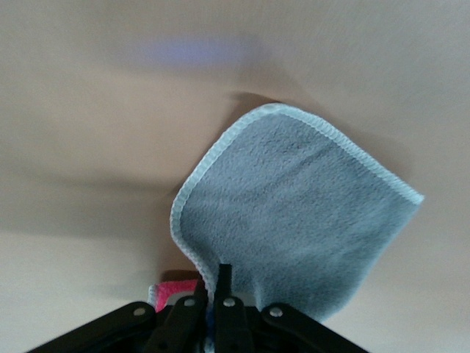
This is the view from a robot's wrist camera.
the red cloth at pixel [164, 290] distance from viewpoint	18.2 cm
